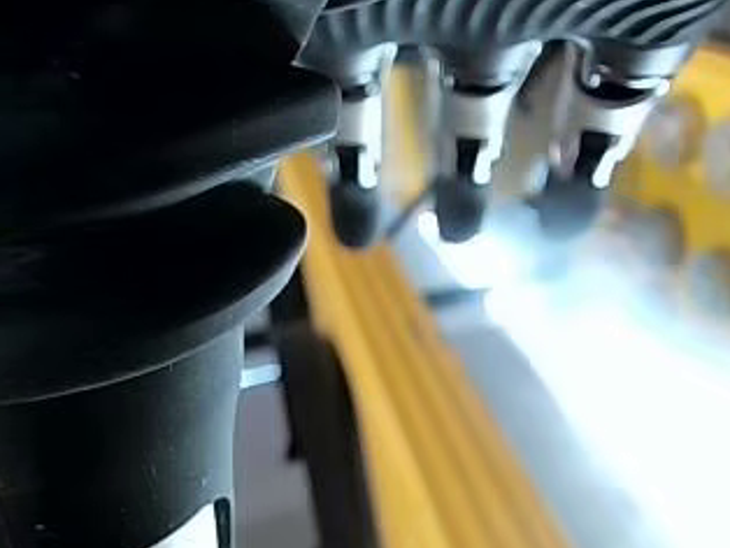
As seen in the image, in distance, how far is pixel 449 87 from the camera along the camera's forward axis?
0.617 feet

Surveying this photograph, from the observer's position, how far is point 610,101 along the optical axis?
0.538 feet

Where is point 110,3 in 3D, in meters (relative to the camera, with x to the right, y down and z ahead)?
(-0.018, -0.019, 0.051)

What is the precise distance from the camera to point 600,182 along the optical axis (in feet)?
0.640

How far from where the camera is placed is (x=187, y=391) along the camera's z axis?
0.069 m

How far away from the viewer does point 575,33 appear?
4.86 inches

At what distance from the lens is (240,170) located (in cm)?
6.3

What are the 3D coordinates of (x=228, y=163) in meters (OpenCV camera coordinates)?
(-0.011, -0.009, 0.060)

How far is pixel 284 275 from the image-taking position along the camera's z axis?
7.1 cm

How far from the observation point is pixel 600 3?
115 mm

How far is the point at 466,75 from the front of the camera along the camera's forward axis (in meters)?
0.178

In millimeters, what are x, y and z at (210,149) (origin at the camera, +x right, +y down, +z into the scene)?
(-12, -10, 57)
